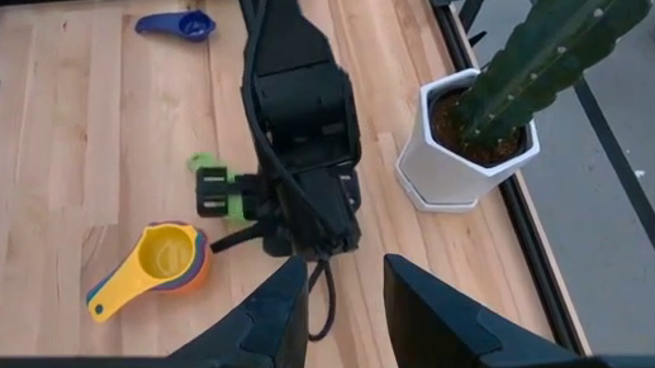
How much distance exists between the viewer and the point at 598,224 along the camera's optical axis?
159.0 centimetres

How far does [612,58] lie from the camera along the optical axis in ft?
6.483

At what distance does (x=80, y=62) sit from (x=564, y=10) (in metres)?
0.643

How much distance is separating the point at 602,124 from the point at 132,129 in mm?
1906

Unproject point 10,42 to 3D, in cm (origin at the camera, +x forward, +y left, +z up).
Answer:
(63.0, 50.1, 22.5)

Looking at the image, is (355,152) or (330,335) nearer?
(355,152)

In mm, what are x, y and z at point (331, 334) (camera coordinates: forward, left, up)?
(496, -4, -185)

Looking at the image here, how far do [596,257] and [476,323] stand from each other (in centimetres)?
177.0

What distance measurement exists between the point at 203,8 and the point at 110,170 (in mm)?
324

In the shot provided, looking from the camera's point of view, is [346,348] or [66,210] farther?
[66,210]

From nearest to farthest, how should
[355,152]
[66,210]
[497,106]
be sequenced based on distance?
1. [355,152]
2. [497,106]
3. [66,210]

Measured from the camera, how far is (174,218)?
537 millimetres

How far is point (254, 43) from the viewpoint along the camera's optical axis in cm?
29.9

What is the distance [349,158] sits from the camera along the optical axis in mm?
343

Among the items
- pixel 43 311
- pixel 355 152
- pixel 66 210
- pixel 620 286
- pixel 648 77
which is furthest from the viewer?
pixel 648 77

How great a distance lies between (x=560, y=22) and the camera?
33.2cm

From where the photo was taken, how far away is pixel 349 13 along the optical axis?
722 millimetres

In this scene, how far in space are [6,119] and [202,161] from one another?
0.962 ft

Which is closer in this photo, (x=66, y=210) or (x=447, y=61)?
(x=66, y=210)

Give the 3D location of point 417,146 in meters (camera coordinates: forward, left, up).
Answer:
(0.496, -0.106, 0.045)

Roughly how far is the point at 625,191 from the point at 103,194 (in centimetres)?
186.1

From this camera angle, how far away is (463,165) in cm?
45.1

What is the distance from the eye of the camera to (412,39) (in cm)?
71.0
